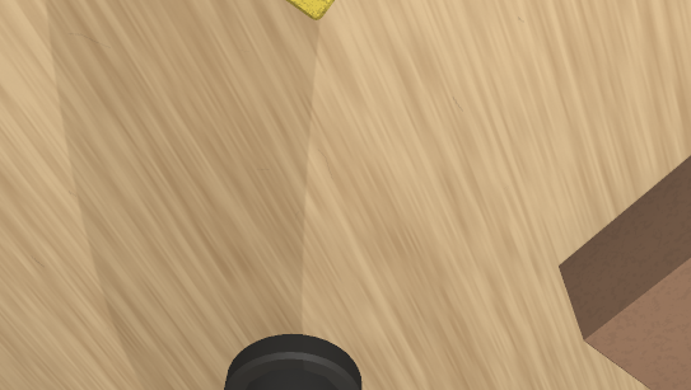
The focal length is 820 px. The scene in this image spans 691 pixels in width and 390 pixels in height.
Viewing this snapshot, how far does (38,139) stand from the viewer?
452 millimetres

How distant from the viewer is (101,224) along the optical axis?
0.480 m

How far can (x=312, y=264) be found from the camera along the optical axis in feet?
1.616

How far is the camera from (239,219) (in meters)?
0.476

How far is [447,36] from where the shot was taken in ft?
1.365

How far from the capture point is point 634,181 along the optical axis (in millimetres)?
458

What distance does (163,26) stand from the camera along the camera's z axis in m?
0.417
